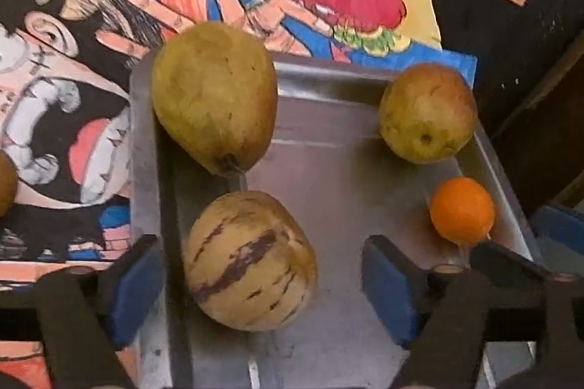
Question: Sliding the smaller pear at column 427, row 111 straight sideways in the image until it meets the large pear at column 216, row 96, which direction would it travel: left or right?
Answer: left

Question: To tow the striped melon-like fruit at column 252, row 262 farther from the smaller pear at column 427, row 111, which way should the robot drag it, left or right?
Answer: left

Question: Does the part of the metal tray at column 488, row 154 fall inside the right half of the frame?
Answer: yes

